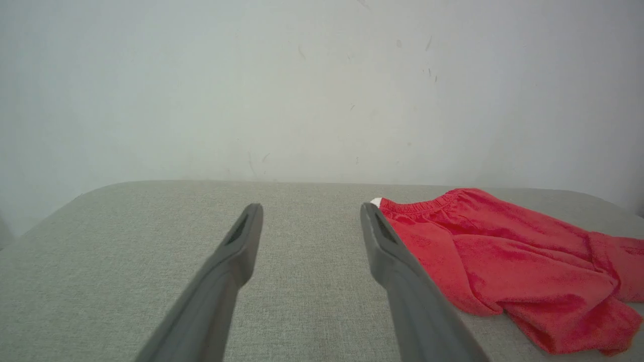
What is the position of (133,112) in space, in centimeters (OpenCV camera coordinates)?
(-42.1, -17.9, 53.2)

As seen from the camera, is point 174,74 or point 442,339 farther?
point 174,74

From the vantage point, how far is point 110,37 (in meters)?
0.460

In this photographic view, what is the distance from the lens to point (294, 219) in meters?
0.345

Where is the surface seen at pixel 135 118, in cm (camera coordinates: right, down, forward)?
(-41.9, -16.8, 53.7)

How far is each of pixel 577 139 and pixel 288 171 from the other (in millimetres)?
779

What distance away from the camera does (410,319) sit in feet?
0.204

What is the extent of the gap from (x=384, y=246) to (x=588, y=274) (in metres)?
0.286

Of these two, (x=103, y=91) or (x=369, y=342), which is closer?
(x=369, y=342)

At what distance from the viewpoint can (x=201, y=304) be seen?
0.198 feet

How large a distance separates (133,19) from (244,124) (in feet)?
0.927

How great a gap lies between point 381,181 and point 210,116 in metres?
0.445

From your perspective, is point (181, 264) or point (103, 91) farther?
point (103, 91)

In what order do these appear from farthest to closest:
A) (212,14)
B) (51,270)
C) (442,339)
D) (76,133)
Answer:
(76,133)
(212,14)
(51,270)
(442,339)

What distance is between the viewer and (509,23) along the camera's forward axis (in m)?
0.487

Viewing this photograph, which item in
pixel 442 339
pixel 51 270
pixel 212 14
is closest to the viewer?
pixel 442 339

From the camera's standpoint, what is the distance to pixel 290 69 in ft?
1.672

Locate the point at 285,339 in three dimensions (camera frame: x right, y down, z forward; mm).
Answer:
(-30, 122, 202)

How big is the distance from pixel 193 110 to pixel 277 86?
0.196 m

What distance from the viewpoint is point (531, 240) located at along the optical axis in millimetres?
281

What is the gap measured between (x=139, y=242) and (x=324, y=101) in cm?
43.3

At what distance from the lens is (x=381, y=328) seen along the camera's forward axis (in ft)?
0.701

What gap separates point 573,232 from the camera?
302mm
